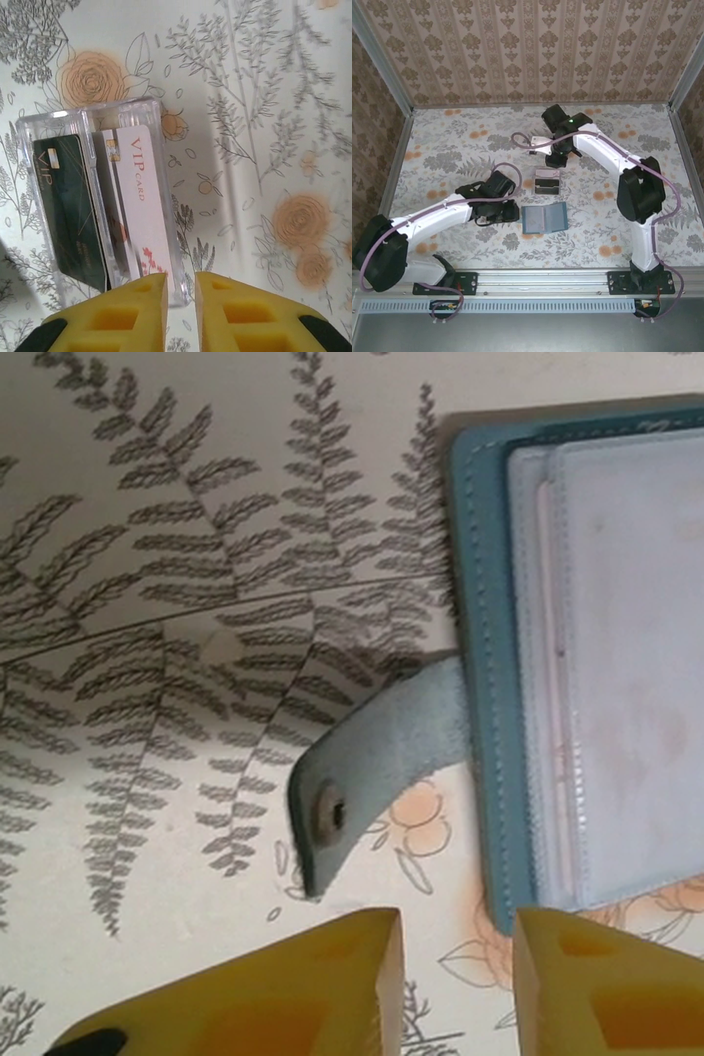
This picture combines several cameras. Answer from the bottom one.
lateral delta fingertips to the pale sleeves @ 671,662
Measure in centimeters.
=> right 4.3 cm
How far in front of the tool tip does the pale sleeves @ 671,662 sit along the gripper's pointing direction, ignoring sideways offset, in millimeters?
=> roughly 68 mm
